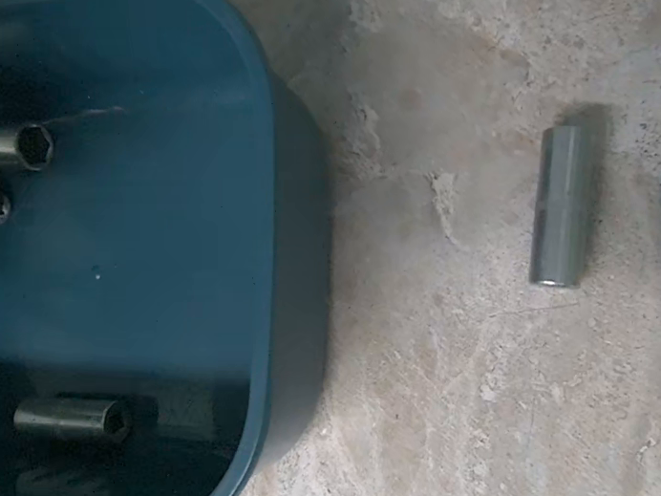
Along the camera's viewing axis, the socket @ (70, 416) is 26.2 centimeters out.
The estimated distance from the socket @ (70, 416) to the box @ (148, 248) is 7.0 centimeters.
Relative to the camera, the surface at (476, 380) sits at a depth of 21.5 centimeters.
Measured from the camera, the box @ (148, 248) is 27.1 centimeters away.
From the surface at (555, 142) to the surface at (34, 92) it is 21.1 centimeters.
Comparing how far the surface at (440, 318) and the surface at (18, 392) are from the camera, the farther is the surface at (18, 392).
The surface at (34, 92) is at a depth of 28.5 centimeters.
